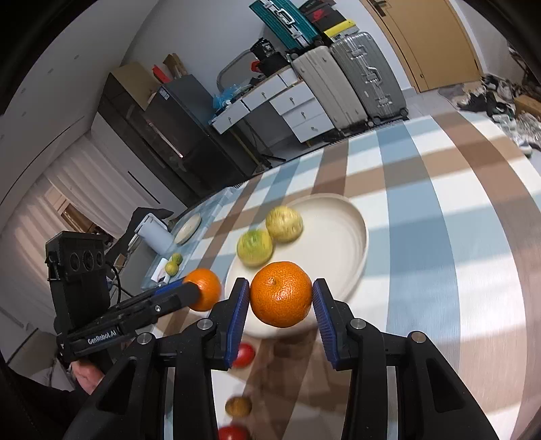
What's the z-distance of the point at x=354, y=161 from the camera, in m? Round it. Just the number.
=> 0.3
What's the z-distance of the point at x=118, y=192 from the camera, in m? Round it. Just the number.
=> 2.7
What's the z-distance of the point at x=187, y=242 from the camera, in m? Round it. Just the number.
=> 0.9
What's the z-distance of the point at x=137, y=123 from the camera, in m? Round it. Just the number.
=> 1.9
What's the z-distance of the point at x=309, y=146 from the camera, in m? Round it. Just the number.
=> 1.8
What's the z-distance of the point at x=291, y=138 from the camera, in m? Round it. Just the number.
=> 2.1
